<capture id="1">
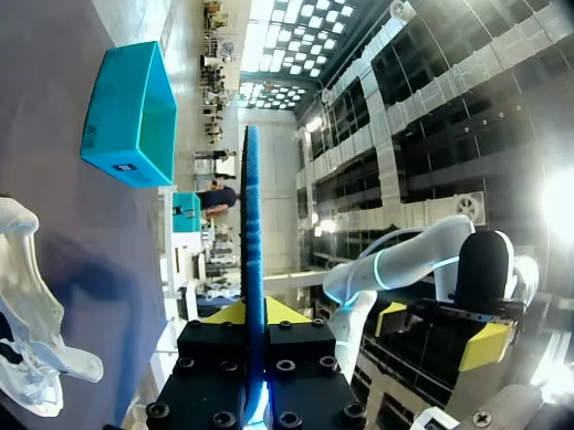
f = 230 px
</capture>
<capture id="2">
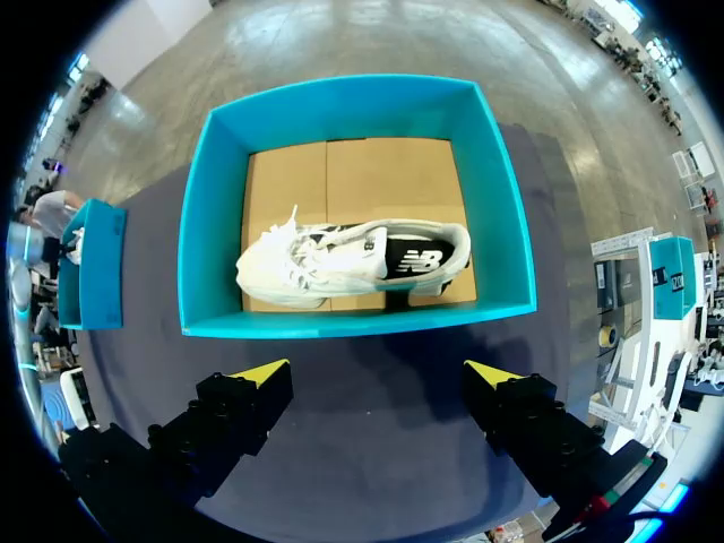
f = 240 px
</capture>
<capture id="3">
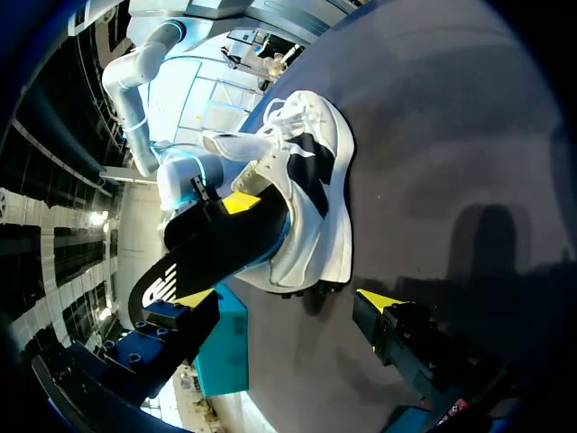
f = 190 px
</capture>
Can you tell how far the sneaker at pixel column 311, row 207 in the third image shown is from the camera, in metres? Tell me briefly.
Depth: 0.18 meters.
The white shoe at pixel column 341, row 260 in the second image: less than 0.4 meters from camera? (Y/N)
Y
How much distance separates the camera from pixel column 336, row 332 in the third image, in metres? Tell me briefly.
0.20 meters, roughly.
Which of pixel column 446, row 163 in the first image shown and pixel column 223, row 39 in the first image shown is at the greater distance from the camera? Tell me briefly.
Farther: pixel column 223, row 39 in the first image shown
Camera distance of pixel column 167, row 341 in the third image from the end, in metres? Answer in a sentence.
The camera is 2.59 meters from pixel column 167, row 341 in the third image from the end.
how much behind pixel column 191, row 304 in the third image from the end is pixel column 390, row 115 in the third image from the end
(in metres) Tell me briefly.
1.40 meters more distance.
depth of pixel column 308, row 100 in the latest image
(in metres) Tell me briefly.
Maybe 0.22 meters.
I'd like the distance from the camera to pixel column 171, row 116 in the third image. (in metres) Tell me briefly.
1.58 meters, roughly.
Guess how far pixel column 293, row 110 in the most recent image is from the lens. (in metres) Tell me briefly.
Maybe 0.21 meters.
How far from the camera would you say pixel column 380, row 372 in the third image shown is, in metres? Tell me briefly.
Looks like 0.13 meters.
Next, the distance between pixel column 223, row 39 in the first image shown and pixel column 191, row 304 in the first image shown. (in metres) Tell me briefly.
About 7.27 meters.
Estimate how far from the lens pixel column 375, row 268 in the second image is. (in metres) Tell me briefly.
Its depth is about 0.21 meters.
